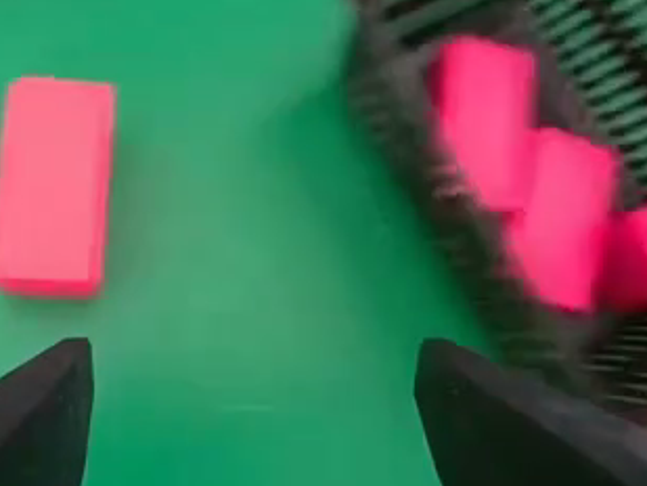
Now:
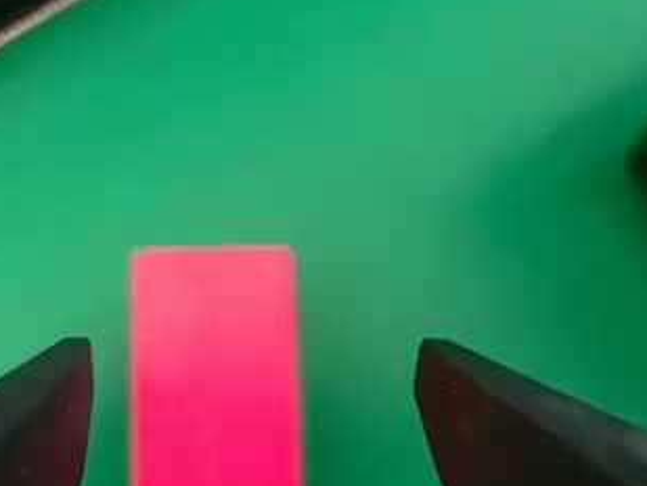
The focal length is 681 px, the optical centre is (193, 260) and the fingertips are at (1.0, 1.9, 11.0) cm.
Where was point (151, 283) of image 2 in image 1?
[17, 100]
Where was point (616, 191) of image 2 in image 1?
[324, 98]
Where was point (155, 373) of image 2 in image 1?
[12, 153]
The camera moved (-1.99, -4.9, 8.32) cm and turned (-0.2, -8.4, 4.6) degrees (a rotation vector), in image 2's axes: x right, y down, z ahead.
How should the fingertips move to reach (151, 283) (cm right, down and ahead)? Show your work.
Match in image 1: (17, 100)
Lens distortion: small
Corrected for the turn = (17, 100) rotated by (0.2, 8.4, -4.6) degrees = (108, 112)
Disparity in y = 112 - 283 = -171 px
Pixels from centre = 112 - 260 = -148 px
Depth = (focal length * move down - pixels from centre * move ahead) / disparity = (681 * (-4.9) - (-148) * 8.32) / (-171) = (-3336.9 - (-1231.36)) / (-171) = -2105.54 / (-171) = 12.3 cm
Right of the camera = (x - centre x) * depth / focal length = (151 - 193) * 12.3 / 681 = -0.8 cm
Down from the camera = (y - centre y) * depth / focal length = (283 - 260) * 12.3 / 681 = 0.4 cm
Offset = (right, down, depth) - fingertips = (-0.8, 0.4, 12.3) - (1.0, 1.9, 11.0) = (-1.8, -1.5, 1.3) cm
Between the fingers? no
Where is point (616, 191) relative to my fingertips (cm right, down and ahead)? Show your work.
Match in image 1: (324, 98)
Lens distortion: small
Corrected for the turn = (324, 98) rotated by (0.2, 8.4, -4.6) degrees = (417, 75)
Disparity in x = 417 - 616 = -199 px
Pixels from centre = 417 - 193 = 224 px
Depth = (focal length * move right - pixels from centre * move ahead) / disparity = (681 * (-1.99) - 224 * 8.32) / (-199) = (-1355.19 - 1863.68) / (-199) = -3218.87 / (-199) = 16.2 cm
Right of the camera = (x - centre x) * depth / focal length = (616 - 193) * 16.2 / 681 = 10.1 cm
Down from the camera = (y - centre y) * depth / focal length = (191 - 260) * 16.2 / 681 = -1.6 cm
Offset = (right, down, depth) - fingertips = (10.1, -1.6, 16.2) - (1.0, 1.9, 11.0) = (9.1, -3.5, 5.2) cm
Between the fingers? no
